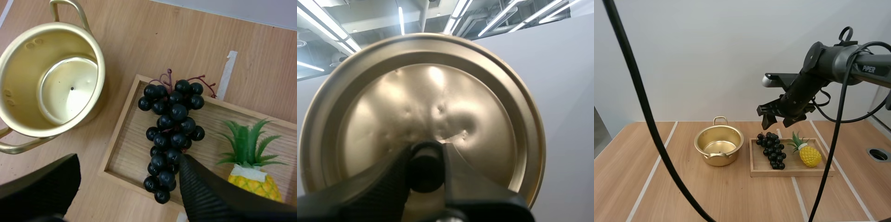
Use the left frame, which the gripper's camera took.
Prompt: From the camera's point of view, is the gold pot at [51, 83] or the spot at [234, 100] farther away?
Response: gold pot at [51, 83]

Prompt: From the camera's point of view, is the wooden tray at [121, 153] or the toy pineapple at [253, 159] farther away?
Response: wooden tray

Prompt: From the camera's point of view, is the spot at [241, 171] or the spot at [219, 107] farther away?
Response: spot at [219, 107]

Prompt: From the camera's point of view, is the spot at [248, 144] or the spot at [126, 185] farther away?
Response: spot at [126, 185]

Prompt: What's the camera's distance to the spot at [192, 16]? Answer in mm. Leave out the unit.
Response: 306

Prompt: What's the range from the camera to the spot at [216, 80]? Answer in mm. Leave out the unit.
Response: 281

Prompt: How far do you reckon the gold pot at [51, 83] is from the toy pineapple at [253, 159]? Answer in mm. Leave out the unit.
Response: 330

